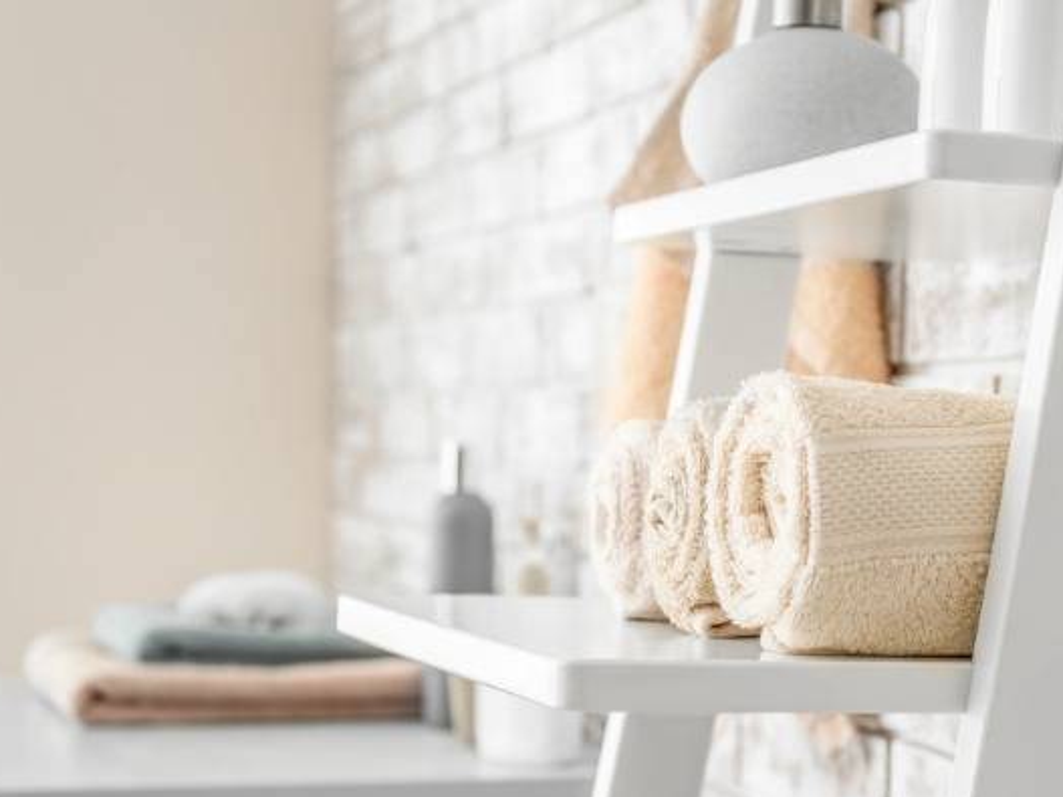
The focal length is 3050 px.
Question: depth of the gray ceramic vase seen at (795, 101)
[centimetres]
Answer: 159.3 cm.

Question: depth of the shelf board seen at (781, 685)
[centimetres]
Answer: 138.6 cm.

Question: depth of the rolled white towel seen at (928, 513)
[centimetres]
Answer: 140.5 cm.

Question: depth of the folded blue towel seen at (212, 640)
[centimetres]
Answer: 256.9 cm.

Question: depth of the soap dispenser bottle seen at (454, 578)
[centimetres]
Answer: 248.3 cm.

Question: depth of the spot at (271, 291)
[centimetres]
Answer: 338.9 cm.

